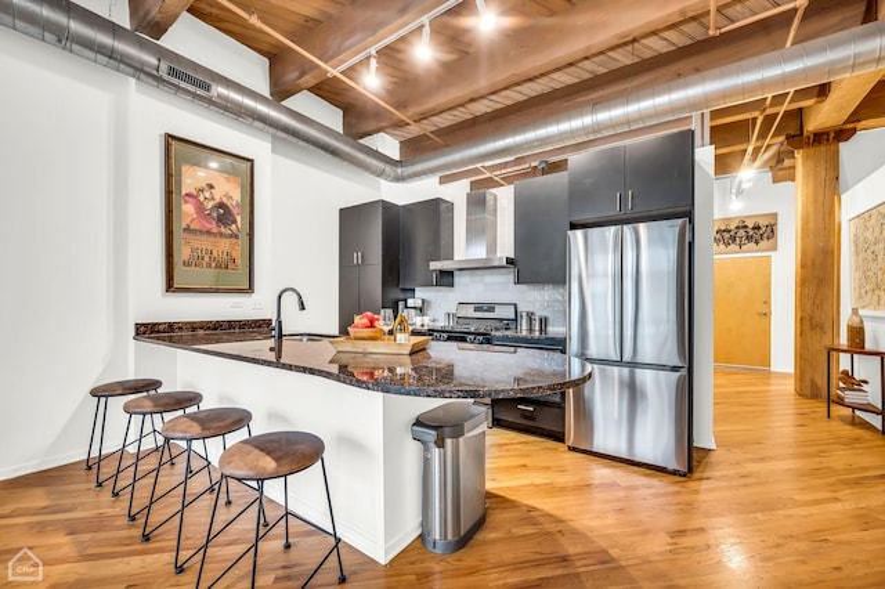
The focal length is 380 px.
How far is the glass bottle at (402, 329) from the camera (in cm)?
221.1
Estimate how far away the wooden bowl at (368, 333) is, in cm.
214.5
